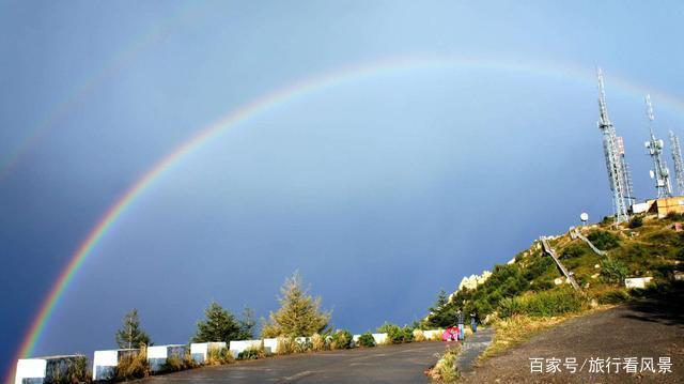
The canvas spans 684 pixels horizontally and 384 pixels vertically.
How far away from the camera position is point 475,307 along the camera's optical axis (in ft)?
204

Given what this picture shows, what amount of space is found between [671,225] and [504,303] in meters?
54.6

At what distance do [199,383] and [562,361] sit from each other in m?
8.82

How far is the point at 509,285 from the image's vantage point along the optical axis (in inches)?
2559

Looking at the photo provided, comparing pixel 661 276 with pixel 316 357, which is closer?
pixel 316 357

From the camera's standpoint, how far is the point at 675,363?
1033 cm

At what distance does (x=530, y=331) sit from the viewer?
18.8 metres

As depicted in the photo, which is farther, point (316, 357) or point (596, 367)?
point (316, 357)

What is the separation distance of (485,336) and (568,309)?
24.2ft

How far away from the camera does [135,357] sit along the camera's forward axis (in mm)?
16531

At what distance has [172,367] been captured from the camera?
1816 cm

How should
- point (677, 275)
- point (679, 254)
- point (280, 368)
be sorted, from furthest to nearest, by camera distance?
point (679, 254) > point (677, 275) > point (280, 368)

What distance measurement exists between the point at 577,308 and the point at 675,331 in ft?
32.2

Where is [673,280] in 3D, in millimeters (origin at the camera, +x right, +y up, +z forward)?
(17267, -4616, 28781)

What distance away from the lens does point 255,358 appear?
22.8 meters

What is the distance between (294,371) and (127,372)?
4.77 m

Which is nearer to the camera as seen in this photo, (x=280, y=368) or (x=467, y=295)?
(x=280, y=368)

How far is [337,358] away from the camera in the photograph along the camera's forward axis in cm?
2155

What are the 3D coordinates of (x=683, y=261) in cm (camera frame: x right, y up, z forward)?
(2942, -599, 4766)

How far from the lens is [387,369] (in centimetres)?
1645

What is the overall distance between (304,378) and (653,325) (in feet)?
31.4

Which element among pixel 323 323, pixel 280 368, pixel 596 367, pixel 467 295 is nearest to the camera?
pixel 596 367

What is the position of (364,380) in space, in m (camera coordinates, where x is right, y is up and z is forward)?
(0.58, -4.72, 13.87)
